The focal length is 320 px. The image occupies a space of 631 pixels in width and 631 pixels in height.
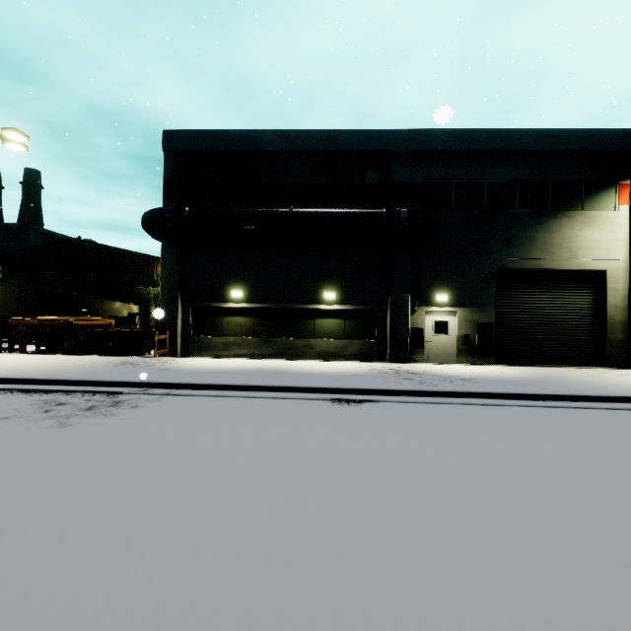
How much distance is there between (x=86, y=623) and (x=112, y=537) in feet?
2.93

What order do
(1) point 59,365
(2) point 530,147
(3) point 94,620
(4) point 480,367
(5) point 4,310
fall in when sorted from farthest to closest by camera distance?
(5) point 4,310, (2) point 530,147, (4) point 480,367, (1) point 59,365, (3) point 94,620

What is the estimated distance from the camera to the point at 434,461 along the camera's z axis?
4770mm

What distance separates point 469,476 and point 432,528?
1454 mm

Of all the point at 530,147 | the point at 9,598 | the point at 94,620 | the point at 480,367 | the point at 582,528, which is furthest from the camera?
the point at 530,147

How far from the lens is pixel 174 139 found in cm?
1528

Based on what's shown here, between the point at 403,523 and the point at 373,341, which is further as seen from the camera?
the point at 373,341

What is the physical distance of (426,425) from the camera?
649 cm

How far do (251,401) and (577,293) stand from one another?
52.5ft

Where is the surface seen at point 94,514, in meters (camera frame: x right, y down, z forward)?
(-2.36, 2.12, 3.37)

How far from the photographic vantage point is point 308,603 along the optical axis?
235 cm

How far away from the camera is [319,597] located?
2408 millimetres

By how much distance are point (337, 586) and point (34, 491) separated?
3.73 m

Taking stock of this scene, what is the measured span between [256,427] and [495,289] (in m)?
13.4

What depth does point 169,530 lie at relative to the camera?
123 inches

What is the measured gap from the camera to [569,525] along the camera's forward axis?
3.35 metres

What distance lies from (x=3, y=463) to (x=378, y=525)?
5173 millimetres

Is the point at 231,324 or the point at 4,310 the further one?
the point at 4,310

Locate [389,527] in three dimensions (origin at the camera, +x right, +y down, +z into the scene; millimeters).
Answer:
(759, 2166, 3217)

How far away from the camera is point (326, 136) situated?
49.2ft

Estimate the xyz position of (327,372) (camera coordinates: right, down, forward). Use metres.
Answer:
(0.44, 2.01, 11.20)

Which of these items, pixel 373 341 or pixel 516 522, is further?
pixel 373 341

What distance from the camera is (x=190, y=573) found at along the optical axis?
103 inches
